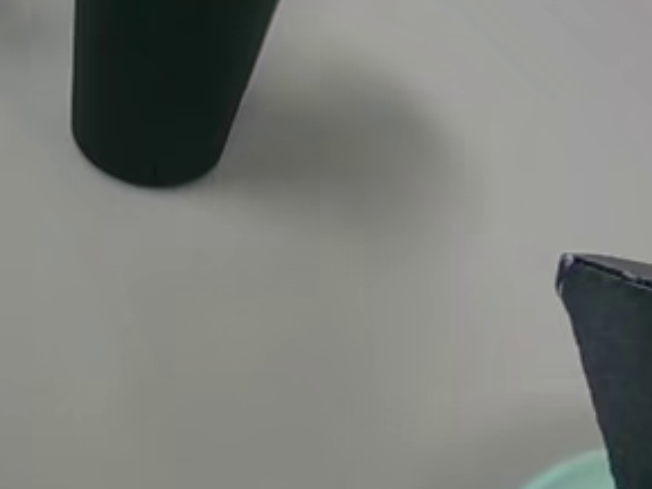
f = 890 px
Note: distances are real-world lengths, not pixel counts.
Going straight from the spot at pixel 217,197 to the spot at pixel 601,386 covers 21.6 cm.
Weighing the spot at pixel 610,402 against the spot at pixel 312,156 for camera distance, the nearer is the spot at pixel 610,402.
The distance of the spot at pixel 104,167 from the spot at pixel 312,156 is about 8.0 cm.
